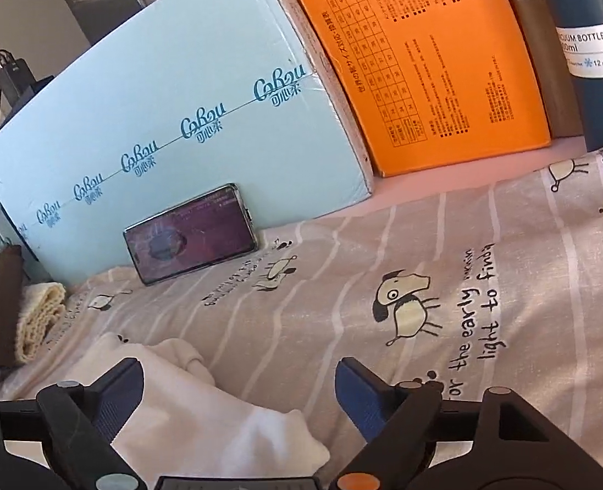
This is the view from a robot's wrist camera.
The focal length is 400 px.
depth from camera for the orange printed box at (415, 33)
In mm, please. approx. 345 mm
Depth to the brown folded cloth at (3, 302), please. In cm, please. approx. 42.8 cm
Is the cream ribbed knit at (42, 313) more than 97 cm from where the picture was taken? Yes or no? no
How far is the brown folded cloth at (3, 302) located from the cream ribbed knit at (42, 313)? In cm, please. approx. 5.8 cm
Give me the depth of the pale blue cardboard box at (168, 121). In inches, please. approx. 15.6 in
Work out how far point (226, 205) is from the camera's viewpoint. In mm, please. approx. 420 mm
